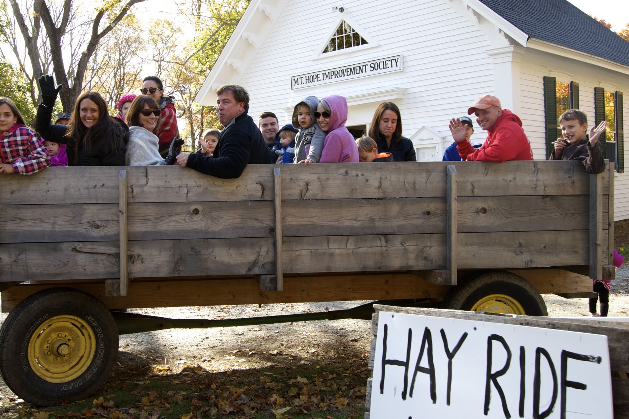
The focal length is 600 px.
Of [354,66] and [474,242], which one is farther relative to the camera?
[354,66]

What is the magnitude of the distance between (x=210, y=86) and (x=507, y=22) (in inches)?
340

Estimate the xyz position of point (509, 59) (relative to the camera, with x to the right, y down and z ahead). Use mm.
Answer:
(4021, -3116, 12753)

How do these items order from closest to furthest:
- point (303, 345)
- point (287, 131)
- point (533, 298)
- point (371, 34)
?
point (533, 298)
point (303, 345)
point (287, 131)
point (371, 34)

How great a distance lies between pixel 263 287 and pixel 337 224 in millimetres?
638

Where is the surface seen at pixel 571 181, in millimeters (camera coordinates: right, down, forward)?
(1763, -196, 4303)

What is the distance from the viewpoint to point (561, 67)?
14.6 metres

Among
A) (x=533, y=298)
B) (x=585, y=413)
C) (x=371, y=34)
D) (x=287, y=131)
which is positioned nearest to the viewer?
(x=585, y=413)

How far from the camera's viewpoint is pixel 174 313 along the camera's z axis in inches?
297

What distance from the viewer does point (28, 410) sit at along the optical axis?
157 inches

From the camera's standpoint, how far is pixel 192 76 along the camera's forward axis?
119 feet

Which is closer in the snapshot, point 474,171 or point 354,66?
point 474,171

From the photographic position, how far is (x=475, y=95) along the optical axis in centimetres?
1315

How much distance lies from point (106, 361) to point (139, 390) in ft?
2.16

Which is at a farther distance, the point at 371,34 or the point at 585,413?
the point at 371,34

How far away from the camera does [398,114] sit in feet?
18.9

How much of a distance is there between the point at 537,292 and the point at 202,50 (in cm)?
2457

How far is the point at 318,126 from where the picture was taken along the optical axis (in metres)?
4.95

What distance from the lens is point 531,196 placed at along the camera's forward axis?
424 cm

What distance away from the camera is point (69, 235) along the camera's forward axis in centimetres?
367

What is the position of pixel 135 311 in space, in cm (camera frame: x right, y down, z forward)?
(-208, 119, 687)

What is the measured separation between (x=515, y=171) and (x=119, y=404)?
10.4 ft

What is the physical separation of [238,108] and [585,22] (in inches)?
761
